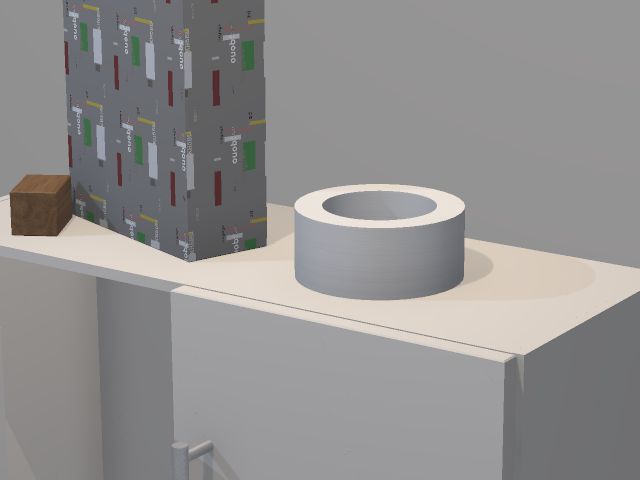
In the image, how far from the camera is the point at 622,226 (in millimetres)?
4525

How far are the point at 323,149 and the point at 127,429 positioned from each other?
3.04m

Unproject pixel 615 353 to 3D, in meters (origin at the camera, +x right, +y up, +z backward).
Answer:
(0.189, -0.073, -1.288)

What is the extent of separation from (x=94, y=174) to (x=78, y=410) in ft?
0.88

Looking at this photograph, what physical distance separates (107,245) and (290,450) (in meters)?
0.22

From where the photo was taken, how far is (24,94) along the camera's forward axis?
4.83 meters

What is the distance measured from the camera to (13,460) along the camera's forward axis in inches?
62.50

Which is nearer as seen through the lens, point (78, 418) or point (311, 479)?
point (311, 479)

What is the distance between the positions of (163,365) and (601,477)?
1.459 ft

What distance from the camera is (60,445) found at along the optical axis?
163.2cm

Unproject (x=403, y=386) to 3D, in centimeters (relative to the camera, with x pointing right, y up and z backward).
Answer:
(5.1, -8.9, -122.1)

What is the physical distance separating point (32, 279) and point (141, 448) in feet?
0.59

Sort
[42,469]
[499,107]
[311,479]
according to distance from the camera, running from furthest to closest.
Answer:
[499,107] > [42,469] > [311,479]

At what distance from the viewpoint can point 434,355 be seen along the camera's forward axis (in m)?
1.20

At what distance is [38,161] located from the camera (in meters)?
4.87

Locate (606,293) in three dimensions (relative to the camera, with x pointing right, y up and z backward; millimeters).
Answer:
(185, -35, -1300)

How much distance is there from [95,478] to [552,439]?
1.832 ft

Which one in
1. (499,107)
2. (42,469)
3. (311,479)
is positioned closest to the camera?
(311,479)

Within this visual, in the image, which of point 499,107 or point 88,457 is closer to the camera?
point 88,457

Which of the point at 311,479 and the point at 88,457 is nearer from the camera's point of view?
the point at 311,479

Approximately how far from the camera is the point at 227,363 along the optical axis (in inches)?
51.09

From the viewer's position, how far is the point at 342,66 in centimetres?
460.0

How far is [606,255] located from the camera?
455.3 centimetres
